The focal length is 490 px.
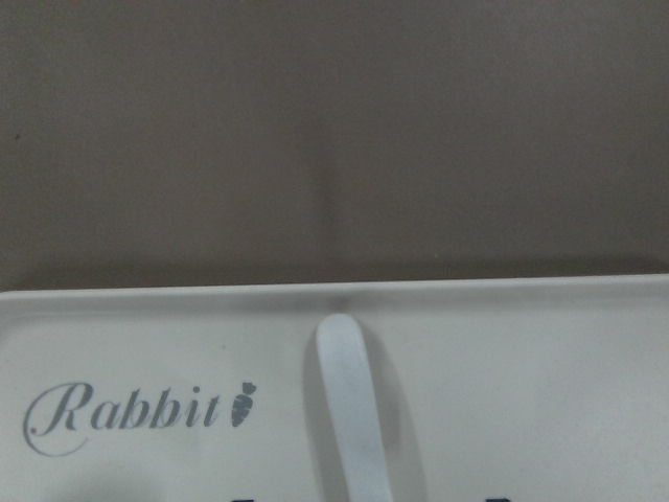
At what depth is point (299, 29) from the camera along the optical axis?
18.8 centimetres

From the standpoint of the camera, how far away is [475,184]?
18.8 centimetres

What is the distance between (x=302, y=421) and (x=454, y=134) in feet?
0.407

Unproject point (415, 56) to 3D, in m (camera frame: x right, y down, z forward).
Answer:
(0.031, -0.076, 0.189)

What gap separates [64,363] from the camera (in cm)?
18.2

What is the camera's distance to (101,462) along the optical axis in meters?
0.181

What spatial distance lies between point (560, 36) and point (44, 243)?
21.5cm

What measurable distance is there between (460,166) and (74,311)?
156 mm

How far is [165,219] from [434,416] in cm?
12.6

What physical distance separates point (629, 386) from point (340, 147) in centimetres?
14.4

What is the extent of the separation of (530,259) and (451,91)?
0.236ft

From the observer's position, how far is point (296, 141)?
18.7 cm

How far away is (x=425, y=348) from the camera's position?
18.5cm

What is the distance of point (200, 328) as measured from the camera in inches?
7.20

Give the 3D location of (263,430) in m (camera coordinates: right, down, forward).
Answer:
(-0.027, 0.066, 0.182)

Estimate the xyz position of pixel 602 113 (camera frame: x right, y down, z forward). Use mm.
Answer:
(105, -55, 190)

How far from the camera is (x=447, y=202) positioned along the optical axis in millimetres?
187

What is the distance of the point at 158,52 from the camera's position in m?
0.187
